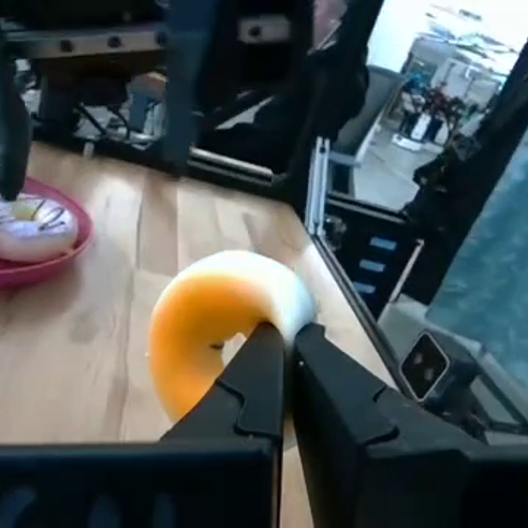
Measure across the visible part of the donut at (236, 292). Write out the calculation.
Physical size ~ 4.0 cm
Opposite edges: (150, 364), (293, 273)
Apparent size = sqrt((293 - 150)**2 + (364 - 273)**2) = 169 px
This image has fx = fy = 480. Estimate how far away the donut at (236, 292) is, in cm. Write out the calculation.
Distance = focal length * physical size / apparent size = 480 * 4.0 / 169 = 11.4 cm
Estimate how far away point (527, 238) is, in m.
2.282
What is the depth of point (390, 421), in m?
0.063
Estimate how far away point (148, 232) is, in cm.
50.9
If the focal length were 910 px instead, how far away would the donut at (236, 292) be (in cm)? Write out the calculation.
Distance = focal length * physical size / apparent size = 910 * 4.0 / 169 = 21.5 cm
